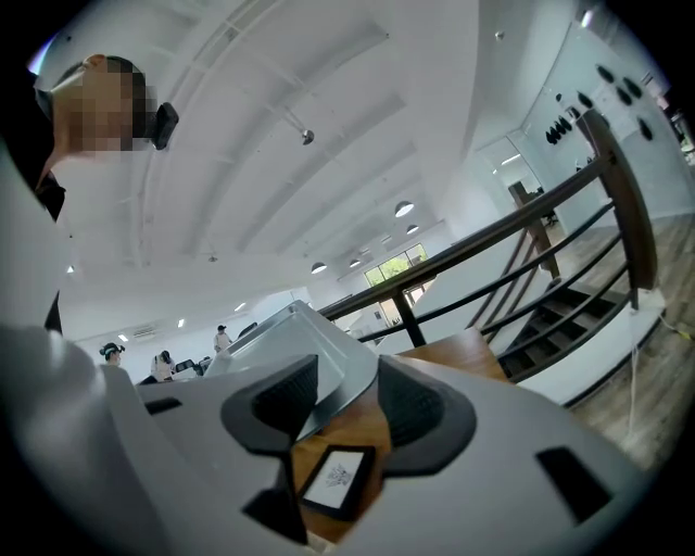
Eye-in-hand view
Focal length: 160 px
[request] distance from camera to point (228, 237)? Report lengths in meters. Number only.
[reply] 3.518
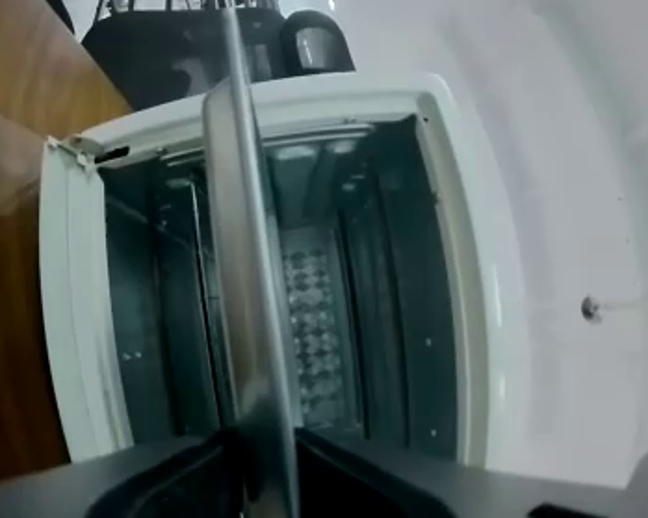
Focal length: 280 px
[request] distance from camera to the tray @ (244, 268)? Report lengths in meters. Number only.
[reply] 0.078
